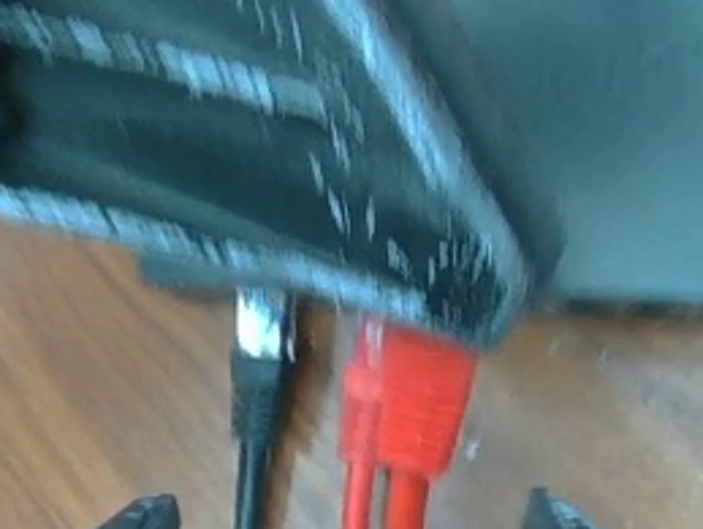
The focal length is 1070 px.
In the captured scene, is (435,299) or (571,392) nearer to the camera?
(435,299)

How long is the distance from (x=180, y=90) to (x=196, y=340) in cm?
14.2

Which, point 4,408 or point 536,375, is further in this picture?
point 4,408

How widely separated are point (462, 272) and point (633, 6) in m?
0.117

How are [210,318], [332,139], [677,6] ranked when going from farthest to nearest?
1. [210,318]
2. [677,6]
3. [332,139]

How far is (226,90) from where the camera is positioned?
0.430 feet

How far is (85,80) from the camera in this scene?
5.33 inches

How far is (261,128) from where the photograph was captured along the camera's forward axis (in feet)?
0.432

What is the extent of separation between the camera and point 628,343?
0.232 metres

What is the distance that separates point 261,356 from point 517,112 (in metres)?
0.078

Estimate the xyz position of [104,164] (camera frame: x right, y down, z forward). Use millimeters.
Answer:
(-32, -13, 140)

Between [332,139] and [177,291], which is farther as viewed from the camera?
[177,291]

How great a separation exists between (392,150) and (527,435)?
0.402 feet

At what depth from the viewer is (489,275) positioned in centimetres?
13.1

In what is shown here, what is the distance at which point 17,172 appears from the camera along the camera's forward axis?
14.0 cm

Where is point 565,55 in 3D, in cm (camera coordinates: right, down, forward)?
(4.5, -4.3, 22.8)

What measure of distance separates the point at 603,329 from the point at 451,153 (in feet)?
0.390

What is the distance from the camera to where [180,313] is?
271 mm

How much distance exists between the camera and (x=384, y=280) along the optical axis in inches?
5.31

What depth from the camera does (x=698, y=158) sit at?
8.39 inches

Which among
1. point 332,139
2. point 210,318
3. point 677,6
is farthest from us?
point 210,318

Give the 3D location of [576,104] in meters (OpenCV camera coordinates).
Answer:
(0.046, -0.032, 0.225)

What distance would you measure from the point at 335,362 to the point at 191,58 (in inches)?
5.23
